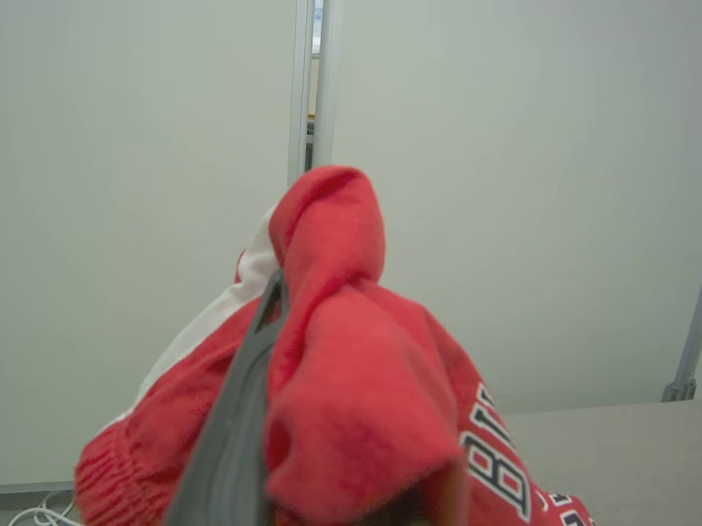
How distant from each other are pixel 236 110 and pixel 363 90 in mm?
228

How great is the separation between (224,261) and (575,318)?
84.5cm

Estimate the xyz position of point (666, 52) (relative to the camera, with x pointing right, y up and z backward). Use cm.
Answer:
(70.6, 47.1, -84.6)

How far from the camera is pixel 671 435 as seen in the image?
508mm

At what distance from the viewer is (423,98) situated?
2.247 ft

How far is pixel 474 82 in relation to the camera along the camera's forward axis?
0.71 m

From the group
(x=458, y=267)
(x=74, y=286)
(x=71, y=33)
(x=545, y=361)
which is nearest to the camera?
(x=71, y=33)

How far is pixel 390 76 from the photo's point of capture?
2.149ft

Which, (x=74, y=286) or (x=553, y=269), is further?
(x=553, y=269)

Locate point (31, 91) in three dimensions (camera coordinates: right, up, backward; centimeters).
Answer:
(-48.8, 26.5, -47.4)

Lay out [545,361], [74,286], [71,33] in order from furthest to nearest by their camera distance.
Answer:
[545,361] > [74,286] > [71,33]

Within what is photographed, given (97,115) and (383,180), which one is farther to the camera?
(383,180)

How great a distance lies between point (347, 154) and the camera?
663 mm

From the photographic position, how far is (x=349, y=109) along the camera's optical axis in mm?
644

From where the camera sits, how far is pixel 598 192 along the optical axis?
34.26 inches

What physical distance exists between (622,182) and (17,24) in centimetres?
121.2

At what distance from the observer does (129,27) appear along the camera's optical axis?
0.50m

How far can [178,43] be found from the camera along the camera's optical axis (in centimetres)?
53.1

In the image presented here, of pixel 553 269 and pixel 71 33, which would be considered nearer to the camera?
pixel 71 33

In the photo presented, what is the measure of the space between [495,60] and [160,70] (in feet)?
2.01

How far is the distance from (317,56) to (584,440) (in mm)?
693

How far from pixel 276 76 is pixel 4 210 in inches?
19.60

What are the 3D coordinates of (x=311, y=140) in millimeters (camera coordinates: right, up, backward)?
(-74, 225, -651)
